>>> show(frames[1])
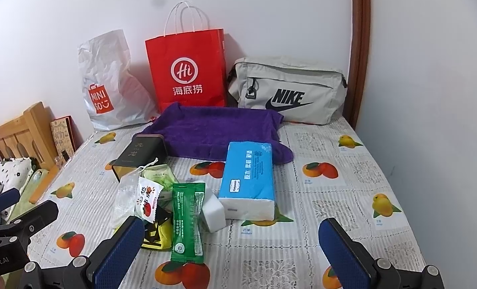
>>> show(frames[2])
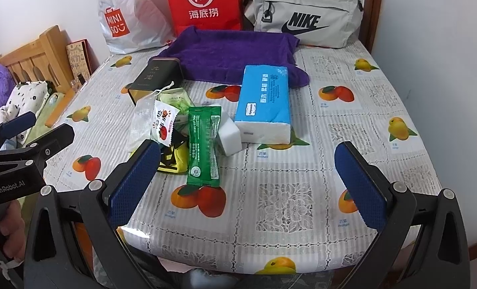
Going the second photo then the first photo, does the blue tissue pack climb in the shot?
No
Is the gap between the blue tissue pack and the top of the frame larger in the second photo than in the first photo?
No
